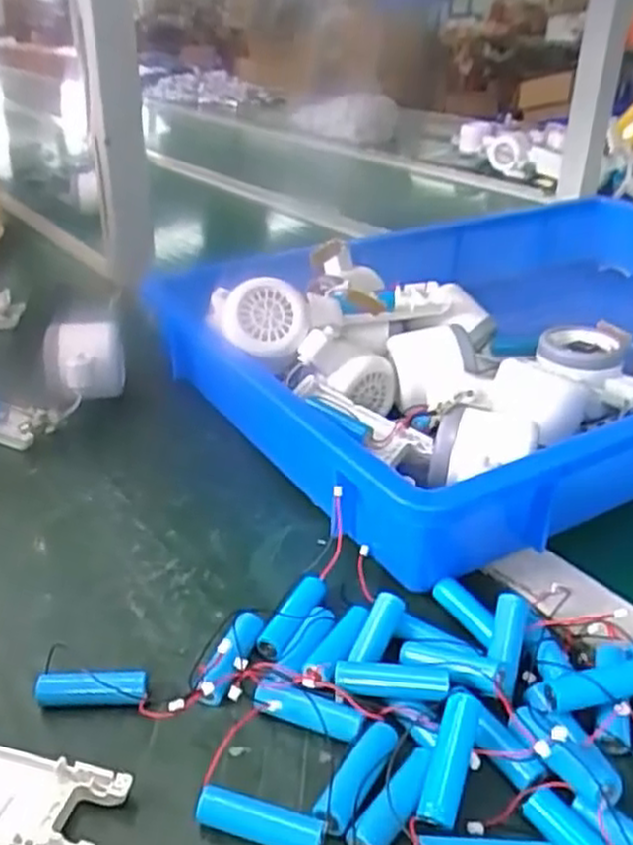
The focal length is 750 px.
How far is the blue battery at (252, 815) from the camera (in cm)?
28.8
